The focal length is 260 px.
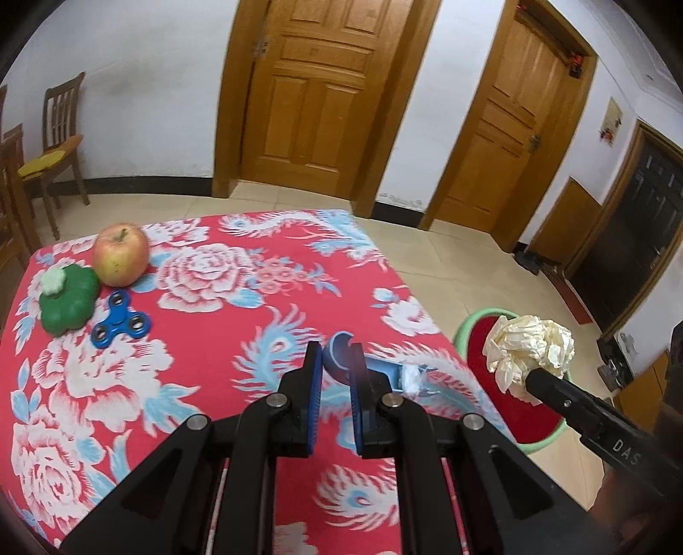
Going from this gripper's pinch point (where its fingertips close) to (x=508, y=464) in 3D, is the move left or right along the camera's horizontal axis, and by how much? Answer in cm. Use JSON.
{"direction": "right", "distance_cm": 4.4}

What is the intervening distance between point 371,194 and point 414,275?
22.15 inches

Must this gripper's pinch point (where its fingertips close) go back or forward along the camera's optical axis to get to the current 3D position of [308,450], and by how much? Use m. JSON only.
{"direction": "back", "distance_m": 0.067}

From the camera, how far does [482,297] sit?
52.63 inches

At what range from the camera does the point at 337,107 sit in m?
1.32

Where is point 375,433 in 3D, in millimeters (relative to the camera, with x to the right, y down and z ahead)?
(11, 43, 65)

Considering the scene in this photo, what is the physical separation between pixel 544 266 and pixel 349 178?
1946 mm

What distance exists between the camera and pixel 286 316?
0.26 meters

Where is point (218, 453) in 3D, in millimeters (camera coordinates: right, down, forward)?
(-35, 50, 59)

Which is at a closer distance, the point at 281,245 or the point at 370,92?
the point at 281,245

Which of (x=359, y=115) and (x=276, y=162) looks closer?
(x=359, y=115)

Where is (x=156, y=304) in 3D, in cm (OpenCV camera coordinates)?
(-18.7, 2.3, 22.4)

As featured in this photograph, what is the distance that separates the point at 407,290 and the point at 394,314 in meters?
0.05

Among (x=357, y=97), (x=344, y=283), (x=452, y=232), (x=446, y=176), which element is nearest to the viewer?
(x=344, y=283)

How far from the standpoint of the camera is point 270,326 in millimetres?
244

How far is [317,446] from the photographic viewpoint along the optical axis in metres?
0.17

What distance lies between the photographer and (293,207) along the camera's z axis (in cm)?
151.0

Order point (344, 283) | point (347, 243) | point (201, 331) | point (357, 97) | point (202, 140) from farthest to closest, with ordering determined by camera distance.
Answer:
1. point (357, 97)
2. point (202, 140)
3. point (347, 243)
4. point (344, 283)
5. point (201, 331)

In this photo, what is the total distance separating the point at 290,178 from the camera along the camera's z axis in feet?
5.36

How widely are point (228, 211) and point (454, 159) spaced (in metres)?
1.37

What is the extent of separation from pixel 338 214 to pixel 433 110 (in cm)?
120.4

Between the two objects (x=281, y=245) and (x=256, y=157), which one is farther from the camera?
(x=256, y=157)

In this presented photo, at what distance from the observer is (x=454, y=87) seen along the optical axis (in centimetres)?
103.1

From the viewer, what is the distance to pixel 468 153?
1.52m

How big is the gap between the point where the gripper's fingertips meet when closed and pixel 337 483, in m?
0.12

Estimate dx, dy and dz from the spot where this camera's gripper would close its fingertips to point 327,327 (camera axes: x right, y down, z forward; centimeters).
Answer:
(-1.0, 1.0, 12.8)

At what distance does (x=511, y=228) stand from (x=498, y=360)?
218.6cm
